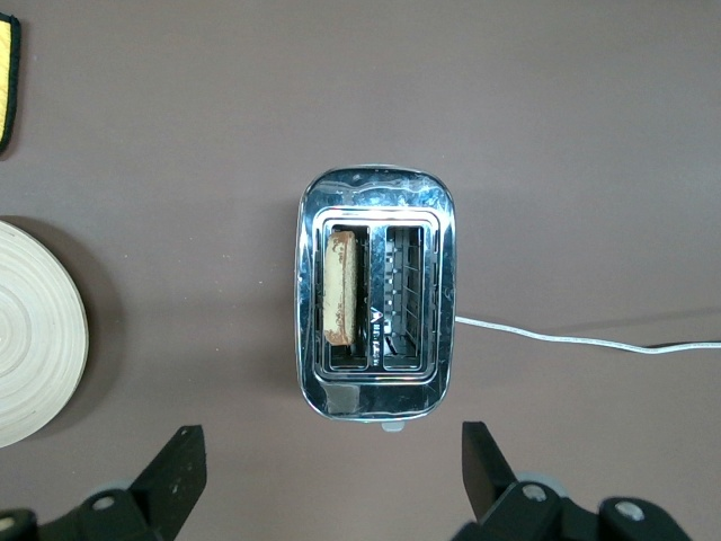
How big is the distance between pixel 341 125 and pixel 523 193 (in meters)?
0.264

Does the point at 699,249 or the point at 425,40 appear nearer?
the point at 425,40

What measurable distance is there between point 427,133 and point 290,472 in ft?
1.656

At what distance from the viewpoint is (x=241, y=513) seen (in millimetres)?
608

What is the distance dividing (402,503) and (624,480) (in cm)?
32.8

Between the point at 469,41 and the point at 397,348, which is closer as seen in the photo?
the point at 397,348

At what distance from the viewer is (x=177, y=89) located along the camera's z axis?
567mm

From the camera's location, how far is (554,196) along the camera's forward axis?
1.973 feet

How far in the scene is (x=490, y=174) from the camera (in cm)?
59.5

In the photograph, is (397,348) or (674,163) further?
(674,163)

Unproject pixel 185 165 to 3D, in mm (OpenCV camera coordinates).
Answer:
(-235, -142, 574)

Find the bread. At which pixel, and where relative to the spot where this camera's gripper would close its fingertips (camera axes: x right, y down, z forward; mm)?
(338, 289), offset (-10, -45, 210)

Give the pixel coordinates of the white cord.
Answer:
[585,340]

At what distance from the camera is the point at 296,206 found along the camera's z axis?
58.4 centimetres

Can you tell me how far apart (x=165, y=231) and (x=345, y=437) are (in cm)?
37.3

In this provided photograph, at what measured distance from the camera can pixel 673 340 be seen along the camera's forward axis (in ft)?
2.047

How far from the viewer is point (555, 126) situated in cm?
59.5

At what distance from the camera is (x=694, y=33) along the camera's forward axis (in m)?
0.597

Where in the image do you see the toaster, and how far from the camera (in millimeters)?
(377, 293), 415 millimeters

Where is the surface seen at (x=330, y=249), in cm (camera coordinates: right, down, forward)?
(-2.8, -2.0, 38.1)
